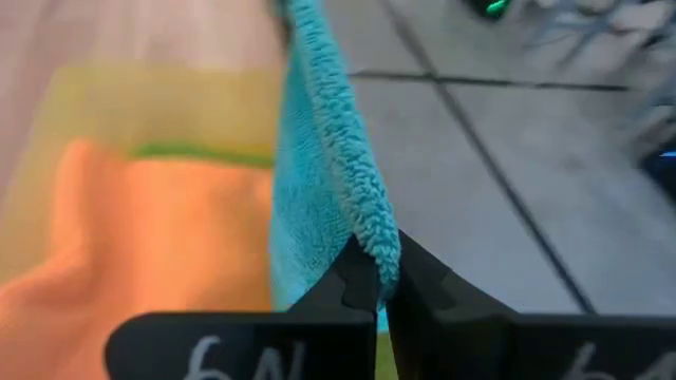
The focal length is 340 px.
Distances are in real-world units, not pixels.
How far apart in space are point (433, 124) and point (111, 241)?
1.766m

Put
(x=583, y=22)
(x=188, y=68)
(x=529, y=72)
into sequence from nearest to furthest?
(x=188, y=68) → (x=529, y=72) → (x=583, y=22)

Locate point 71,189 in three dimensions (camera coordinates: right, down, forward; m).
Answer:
(-0.181, -0.001, 0.227)

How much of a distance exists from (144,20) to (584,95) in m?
3.019

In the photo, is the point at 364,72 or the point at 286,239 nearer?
the point at 286,239

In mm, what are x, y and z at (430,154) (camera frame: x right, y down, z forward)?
(439, -175, 1670)

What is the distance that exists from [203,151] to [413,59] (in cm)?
206.3

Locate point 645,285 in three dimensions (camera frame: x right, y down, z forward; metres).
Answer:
(1.444, 0.450, 1.600)

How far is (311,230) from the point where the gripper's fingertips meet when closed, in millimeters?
41

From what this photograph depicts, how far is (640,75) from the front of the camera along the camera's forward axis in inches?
115.81

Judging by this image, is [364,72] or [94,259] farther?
[364,72]

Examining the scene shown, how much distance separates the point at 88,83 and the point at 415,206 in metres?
1.296

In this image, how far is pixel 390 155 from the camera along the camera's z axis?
1588 mm

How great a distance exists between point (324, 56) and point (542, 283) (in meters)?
1.608

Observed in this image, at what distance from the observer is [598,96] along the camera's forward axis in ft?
8.466

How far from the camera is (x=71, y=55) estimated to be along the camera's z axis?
300mm

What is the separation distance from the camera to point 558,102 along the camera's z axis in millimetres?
2353

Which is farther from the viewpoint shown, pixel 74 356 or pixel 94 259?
pixel 94 259

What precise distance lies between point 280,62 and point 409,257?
343mm

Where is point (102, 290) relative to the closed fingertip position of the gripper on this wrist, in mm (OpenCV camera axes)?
(-150, 40, 89)

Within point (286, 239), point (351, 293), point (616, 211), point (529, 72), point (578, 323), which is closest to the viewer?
point (578, 323)

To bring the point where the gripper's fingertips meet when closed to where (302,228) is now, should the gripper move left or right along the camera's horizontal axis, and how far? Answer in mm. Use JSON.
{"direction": "left", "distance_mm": 27}

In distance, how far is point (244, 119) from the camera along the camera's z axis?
314mm

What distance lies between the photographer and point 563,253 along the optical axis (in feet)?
5.091

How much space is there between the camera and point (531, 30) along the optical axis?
286.4cm

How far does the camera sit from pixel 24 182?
22.7cm

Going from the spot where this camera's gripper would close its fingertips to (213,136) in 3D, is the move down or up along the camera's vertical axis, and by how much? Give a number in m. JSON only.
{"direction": "up", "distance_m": 0.065}
